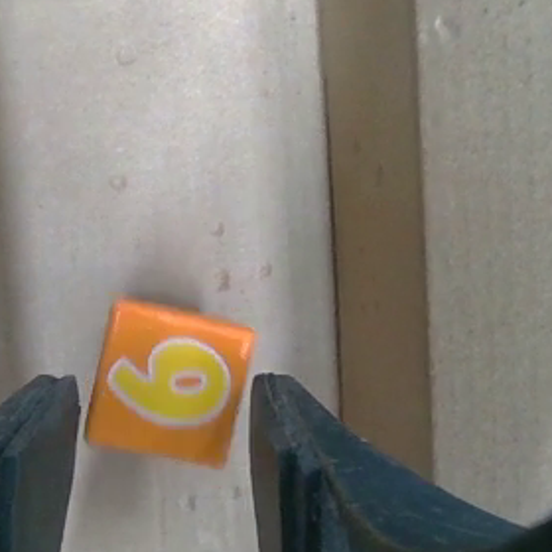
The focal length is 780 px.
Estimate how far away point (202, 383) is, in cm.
15.3
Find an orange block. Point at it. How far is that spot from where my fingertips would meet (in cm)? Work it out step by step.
Where the fingertips would meet: at (158, 390), depth ≈ 14.9 cm
Orange block: at (170, 383), depth ≈ 15.3 cm
Ahead = object depth − fingertip depth = 15.3 − 14.9 = 0.4 cm
Right of the fingertips ≈ 0.2 cm
Down from the fingertips ≈ -0.1 cm
Total distance = √(ahead² + right² + down²) = √(0.4² + 0.2² + (-0.1)²) = 0.5 cm
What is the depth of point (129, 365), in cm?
15.1
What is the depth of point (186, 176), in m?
0.19
